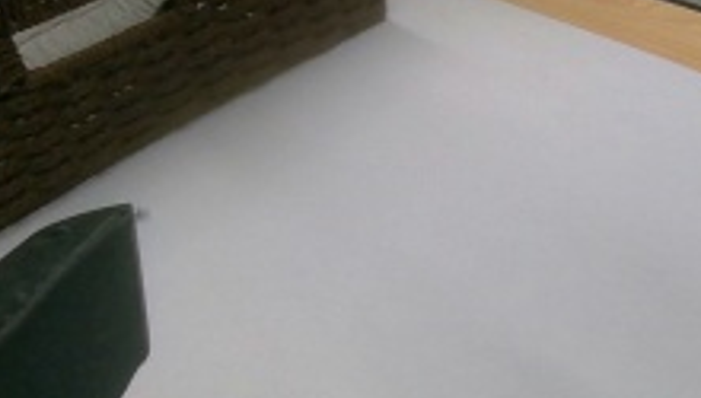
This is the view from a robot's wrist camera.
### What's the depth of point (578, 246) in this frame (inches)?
12.0

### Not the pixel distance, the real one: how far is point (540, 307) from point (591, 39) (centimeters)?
21.5

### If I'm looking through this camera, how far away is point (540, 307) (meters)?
0.285

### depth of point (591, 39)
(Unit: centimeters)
42.6

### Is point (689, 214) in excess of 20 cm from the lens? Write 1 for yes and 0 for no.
1

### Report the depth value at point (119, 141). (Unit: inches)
15.2

